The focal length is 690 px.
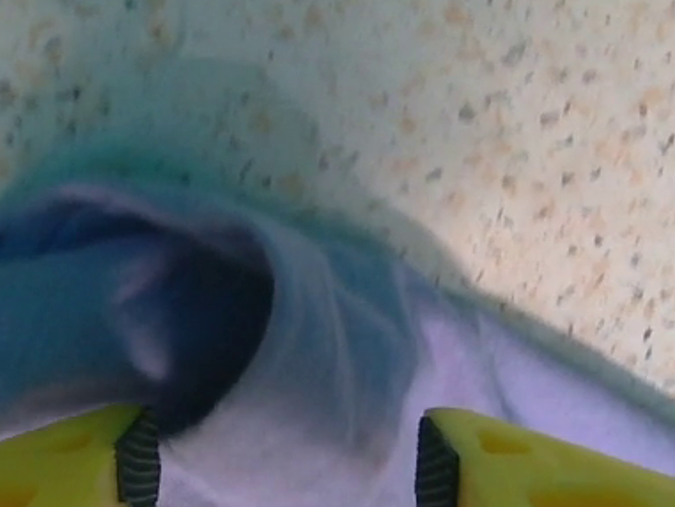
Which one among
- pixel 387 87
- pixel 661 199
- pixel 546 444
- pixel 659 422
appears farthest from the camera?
pixel 659 422

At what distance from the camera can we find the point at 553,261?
0.434ft

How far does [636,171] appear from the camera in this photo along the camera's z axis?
0.130 meters

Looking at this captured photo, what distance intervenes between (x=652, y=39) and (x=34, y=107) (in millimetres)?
100

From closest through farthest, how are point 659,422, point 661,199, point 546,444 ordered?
1. point 546,444
2. point 661,199
3. point 659,422

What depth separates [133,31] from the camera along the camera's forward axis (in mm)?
88

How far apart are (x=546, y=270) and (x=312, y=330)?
0.197 feet

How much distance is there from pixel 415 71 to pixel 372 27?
10 mm

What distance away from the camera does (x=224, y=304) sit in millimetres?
94

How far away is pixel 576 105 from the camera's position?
4.69 inches

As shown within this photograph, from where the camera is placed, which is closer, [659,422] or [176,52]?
[176,52]

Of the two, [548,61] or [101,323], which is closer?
[101,323]

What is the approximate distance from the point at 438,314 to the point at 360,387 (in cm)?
2.6

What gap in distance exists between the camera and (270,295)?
95 millimetres

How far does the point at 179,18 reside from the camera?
0.089 m

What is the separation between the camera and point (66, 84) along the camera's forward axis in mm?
88

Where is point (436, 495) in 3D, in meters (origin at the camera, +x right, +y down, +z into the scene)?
(0.012, 0.029, 0.088)

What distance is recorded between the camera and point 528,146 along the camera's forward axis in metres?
0.119

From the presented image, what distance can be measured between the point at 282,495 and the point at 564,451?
42 millimetres

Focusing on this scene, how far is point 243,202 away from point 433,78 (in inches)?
1.38

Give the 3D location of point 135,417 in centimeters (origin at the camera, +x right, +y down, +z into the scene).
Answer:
(-2.5, 2.0, 8.4)

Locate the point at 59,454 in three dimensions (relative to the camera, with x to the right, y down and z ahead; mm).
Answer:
(-30, 22, 75)

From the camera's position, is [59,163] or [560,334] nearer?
[59,163]
